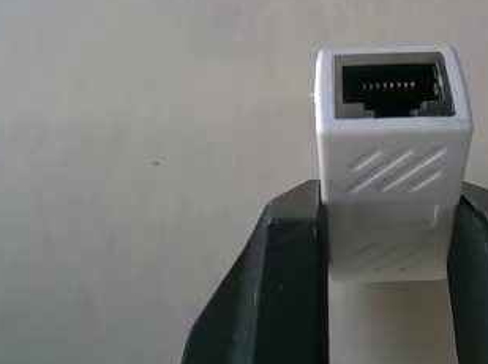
Prompt: camera to the coupler distance pls
Response: Depth: 8.2 centimeters.

Prompt: Give me a length estimate for the coupler.
Response: I'd say 3.6 centimeters.

Prompt: How broad is the coupler?
Response: About 2.0 centimeters across.

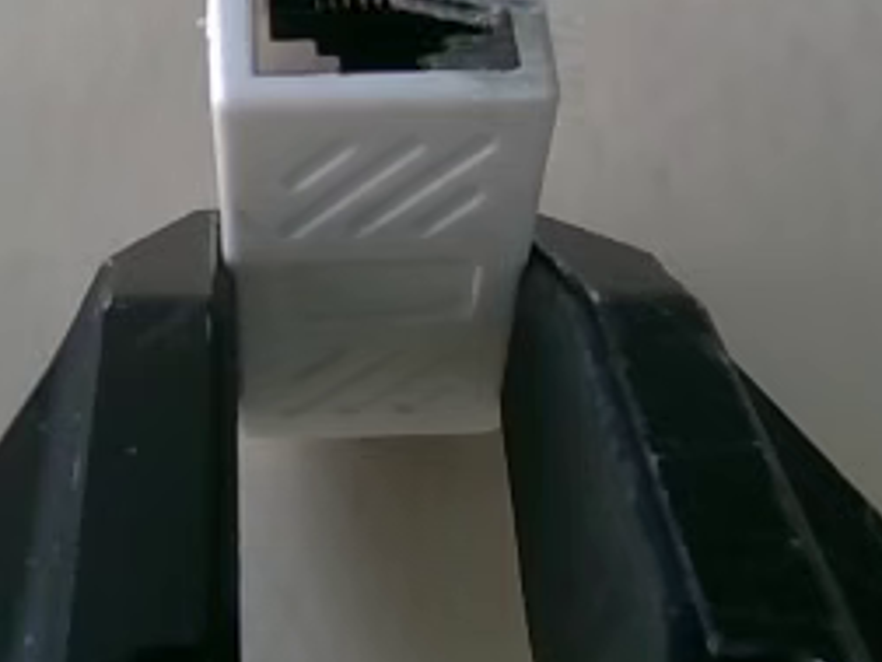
Prompt: camera to the white coupler distance pls
Response: Depth: 8.6 centimeters.

Prompt: How broad is the white coupler?
Response: About 2.0 centimeters across.

